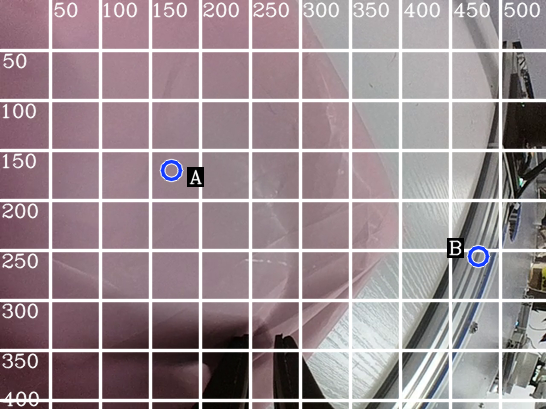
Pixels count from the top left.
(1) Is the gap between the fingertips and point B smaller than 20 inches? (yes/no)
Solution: Yes.
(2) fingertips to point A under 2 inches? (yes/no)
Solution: No.
